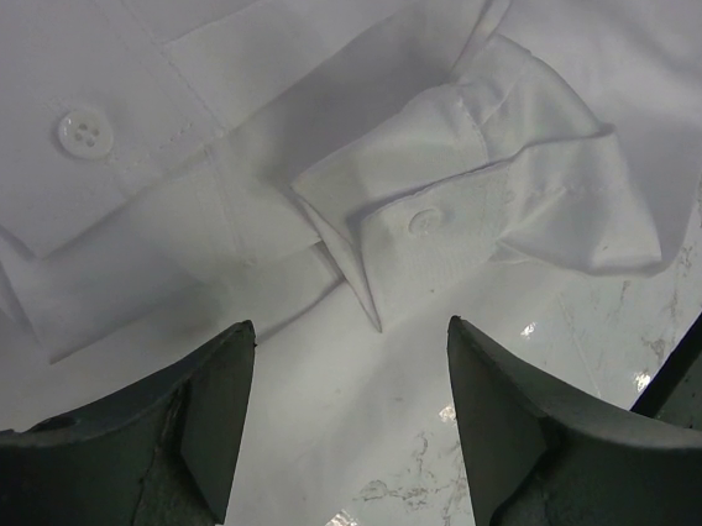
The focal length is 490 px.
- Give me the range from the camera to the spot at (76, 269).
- 11.5 cm, roughly.
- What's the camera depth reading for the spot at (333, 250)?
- The depth is 17.1 cm.
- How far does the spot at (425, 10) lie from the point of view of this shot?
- Depth: 17.5 cm.
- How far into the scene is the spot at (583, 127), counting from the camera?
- Maybe 15.5 cm.
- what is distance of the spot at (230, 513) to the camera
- Looks like 18.7 cm.
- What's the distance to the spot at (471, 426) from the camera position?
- I'd estimate 11.8 cm.
